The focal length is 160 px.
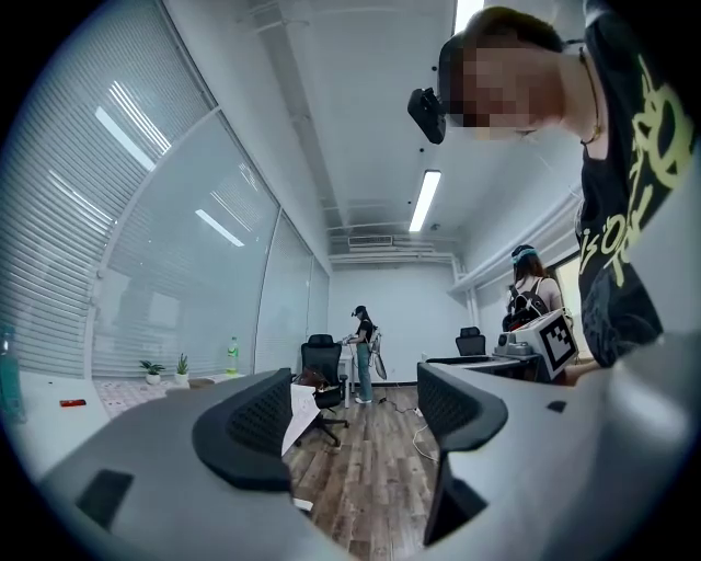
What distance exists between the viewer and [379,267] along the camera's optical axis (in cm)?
384.5

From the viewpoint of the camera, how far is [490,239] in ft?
8.006

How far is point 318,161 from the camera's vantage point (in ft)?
7.345

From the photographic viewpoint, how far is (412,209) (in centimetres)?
297.8

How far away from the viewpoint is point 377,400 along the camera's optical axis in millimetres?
2416

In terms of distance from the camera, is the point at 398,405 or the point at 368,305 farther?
the point at 368,305

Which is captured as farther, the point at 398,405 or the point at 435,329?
the point at 435,329

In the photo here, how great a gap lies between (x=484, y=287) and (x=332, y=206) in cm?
352.6

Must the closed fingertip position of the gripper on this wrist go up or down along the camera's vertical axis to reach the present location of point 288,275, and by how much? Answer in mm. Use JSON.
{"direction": "up", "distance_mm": 138}

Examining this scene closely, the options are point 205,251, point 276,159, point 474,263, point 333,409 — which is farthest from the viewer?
point 474,263

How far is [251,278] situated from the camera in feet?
3.984

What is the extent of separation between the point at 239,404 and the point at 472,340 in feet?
10.418

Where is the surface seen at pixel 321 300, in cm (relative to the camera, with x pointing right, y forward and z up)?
(-61.1, 308.2, -34.3)

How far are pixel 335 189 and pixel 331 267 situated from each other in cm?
174.2

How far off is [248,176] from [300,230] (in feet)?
3.572

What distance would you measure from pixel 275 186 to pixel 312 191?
4.034 feet

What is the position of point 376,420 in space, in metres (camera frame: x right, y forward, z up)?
(0.289, 1.743, -1.765)

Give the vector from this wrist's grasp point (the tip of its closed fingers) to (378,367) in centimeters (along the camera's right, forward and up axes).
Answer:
(43.4, 262.4, -146.3)

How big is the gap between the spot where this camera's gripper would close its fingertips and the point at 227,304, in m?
1.215

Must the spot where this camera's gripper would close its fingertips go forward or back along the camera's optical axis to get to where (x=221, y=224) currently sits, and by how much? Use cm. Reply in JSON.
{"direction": "forward", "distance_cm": 77.6}

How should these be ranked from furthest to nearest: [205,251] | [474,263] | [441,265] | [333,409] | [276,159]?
[441,265]
[474,263]
[333,409]
[276,159]
[205,251]

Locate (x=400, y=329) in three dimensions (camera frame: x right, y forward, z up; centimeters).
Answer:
(98.3, 333.0, -98.0)

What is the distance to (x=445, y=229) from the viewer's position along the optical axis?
3.298 meters

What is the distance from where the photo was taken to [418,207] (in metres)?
2.196

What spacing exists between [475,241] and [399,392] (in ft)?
11.033

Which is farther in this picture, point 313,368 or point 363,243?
point 363,243

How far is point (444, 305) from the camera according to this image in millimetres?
3412
